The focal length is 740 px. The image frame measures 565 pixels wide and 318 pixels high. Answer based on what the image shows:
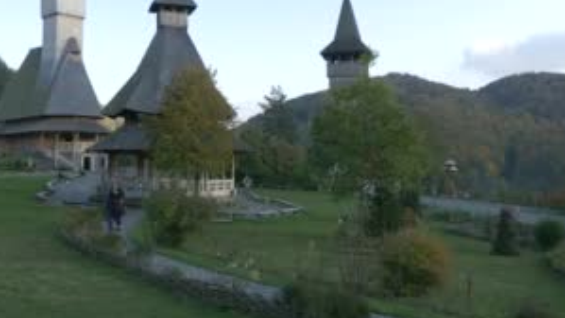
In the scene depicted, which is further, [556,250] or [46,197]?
[46,197]

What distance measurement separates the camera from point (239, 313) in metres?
11.6

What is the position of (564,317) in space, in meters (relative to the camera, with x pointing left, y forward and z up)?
(-5.58, 14.64, -3.12)

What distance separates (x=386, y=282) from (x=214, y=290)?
4.41 metres

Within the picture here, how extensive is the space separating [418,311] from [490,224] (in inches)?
863

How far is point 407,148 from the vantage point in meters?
28.8

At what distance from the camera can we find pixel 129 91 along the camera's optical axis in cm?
3818

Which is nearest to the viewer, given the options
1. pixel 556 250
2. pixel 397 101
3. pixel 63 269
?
pixel 63 269

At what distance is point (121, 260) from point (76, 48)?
45350 millimetres

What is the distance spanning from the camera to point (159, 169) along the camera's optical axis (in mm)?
30681

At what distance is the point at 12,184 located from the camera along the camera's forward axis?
3829 cm

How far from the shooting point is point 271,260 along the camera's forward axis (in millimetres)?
19708

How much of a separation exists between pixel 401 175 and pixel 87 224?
525 inches

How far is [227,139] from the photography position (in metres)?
30.6

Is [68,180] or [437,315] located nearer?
[437,315]

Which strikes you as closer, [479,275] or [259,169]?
[479,275]

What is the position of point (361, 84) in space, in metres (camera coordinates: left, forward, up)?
(-3.17, 29.30, 2.98)

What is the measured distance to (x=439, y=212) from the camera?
1641 inches

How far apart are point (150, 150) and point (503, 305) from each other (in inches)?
807

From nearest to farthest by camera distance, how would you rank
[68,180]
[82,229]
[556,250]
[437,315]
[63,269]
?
[437,315]
[63,269]
[82,229]
[556,250]
[68,180]

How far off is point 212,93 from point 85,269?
15.9m

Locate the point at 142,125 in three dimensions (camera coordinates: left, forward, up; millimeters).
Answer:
(6602, 34941, 1574)

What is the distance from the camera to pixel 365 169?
28.8 meters
